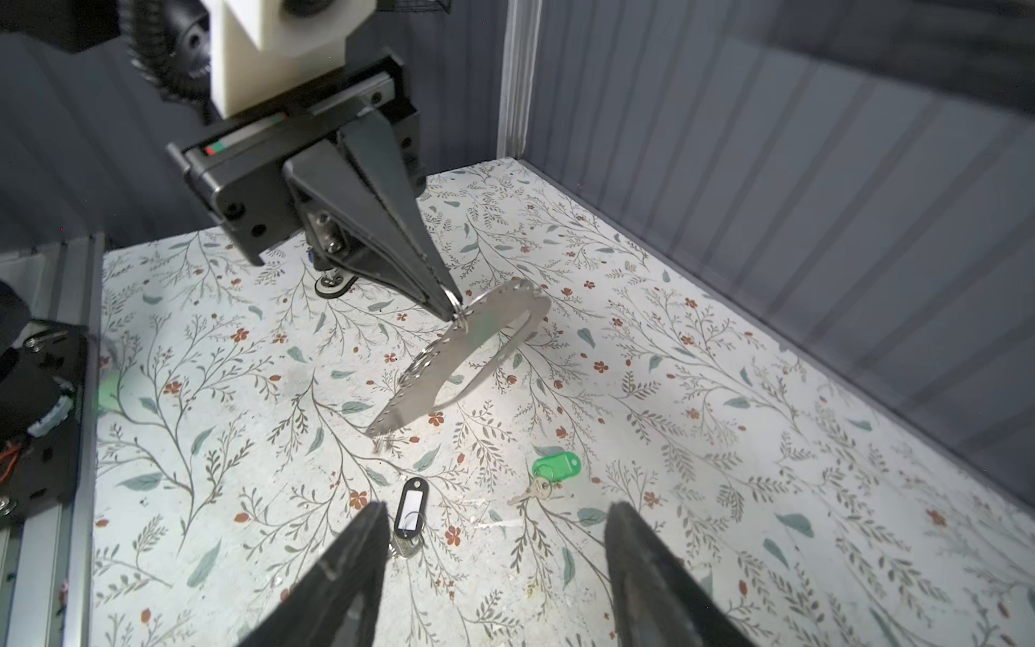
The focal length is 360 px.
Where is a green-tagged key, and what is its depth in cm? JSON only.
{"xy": [558, 466], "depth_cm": 34.8}
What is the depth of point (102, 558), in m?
0.275
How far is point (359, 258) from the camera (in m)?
0.178
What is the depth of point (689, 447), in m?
0.374
